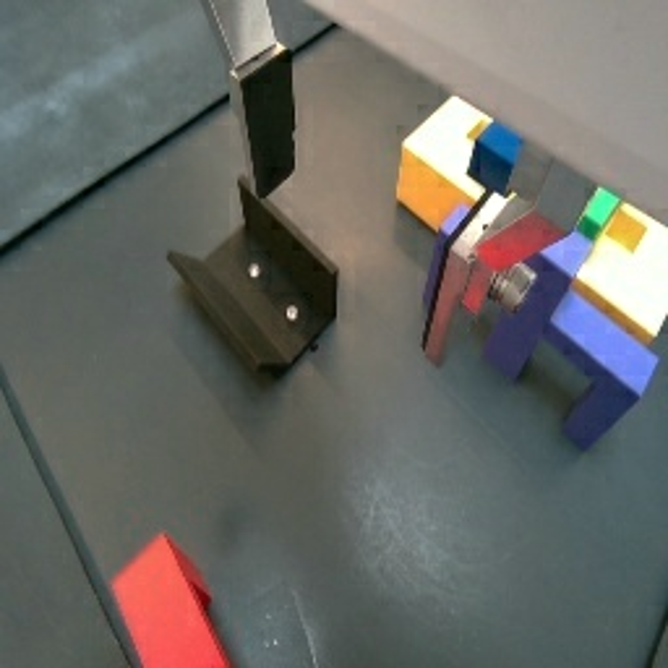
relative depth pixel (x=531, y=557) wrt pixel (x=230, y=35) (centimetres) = 13.3
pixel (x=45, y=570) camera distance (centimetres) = 26.4
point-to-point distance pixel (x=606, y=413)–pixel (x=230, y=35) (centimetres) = 28.8
